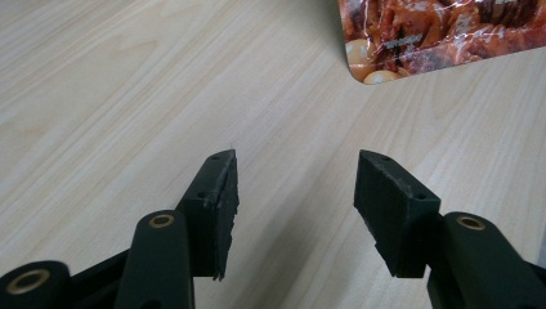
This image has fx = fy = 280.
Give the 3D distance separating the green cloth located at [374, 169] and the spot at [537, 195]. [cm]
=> not in this picture
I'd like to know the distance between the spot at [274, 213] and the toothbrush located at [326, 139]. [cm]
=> no toothbrush visible
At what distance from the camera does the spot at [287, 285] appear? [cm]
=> 12 centimeters
